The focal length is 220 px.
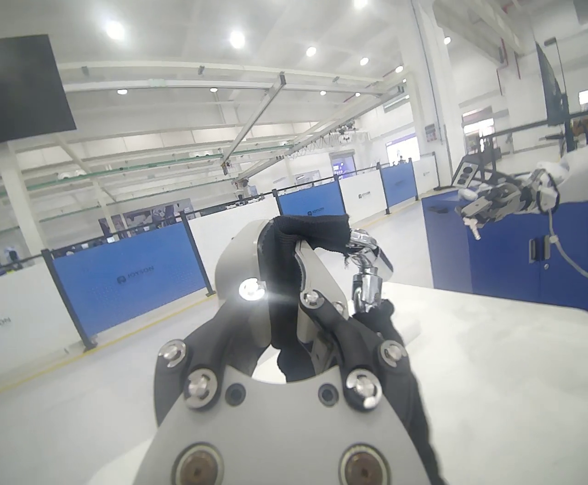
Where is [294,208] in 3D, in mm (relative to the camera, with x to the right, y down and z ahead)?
(152, -553, 3597)

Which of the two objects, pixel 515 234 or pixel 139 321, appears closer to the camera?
pixel 515 234

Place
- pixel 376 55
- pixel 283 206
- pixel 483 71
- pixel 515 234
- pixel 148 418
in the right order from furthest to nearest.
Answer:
1. pixel 483 71
2. pixel 376 55
3. pixel 283 206
4. pixel 148 418
5. pixel 515 234

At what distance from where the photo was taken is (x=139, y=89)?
154.51 inches

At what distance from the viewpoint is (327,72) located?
481.1 centimetres

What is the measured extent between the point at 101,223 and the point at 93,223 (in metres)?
0.19

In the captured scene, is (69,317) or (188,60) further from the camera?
(188,60)

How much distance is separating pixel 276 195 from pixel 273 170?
321.3 centimetres

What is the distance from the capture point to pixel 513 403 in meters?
0.31

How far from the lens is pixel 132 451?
424 mm

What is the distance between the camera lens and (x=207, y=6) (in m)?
2.96

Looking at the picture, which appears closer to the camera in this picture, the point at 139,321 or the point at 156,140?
the point at 139,321

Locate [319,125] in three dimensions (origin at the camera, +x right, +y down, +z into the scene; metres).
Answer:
(0.935, -3.271, 6.062)

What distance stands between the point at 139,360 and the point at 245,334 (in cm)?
247.7

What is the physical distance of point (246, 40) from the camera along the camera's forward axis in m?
3.66

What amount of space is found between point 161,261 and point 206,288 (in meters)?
0.69

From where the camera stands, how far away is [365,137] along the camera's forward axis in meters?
6.38

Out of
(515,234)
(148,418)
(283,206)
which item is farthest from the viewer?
(283,206)

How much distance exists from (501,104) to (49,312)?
9.84 m

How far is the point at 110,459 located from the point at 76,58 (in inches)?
188.64

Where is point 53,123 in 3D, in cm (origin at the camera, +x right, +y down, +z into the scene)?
(-238.5, -122.6, 204.6)

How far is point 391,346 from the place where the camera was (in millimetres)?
75

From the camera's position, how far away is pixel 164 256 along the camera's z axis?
2.75m
